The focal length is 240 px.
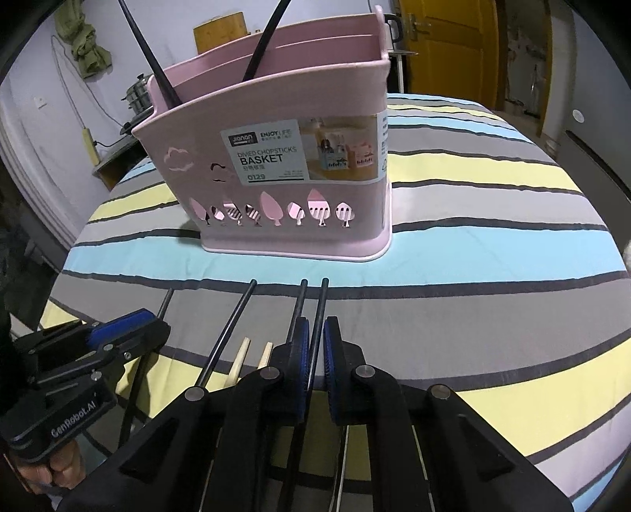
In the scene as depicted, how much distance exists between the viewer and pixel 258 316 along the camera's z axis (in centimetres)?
13.5

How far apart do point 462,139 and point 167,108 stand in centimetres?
28.4

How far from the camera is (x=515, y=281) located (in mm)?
109

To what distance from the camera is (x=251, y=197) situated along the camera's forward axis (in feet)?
0.422

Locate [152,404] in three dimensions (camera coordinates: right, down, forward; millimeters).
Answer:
(-103, 89, 109)

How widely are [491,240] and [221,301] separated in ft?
0.598

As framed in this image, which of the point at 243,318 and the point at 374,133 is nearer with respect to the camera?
the point at 374,133

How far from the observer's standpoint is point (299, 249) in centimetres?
15.2

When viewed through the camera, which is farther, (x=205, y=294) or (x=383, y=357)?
(x=205, y=294)

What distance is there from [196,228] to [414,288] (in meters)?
0.179

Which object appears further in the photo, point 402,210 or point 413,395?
point 402,210

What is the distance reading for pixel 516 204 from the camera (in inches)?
5.52

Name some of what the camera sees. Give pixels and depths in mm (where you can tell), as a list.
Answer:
- striped cloth (493,244): 127 mm
- yellow door (450,43)
- pink basket (284,158): 102 mm

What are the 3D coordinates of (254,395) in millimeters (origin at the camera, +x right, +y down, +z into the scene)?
(-18, 41, 66)

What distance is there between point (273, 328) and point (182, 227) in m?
0.141

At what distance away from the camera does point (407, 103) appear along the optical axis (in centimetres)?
30.9

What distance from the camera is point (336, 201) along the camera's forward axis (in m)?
0.119

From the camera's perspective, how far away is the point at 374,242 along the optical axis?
14.0 centimetres
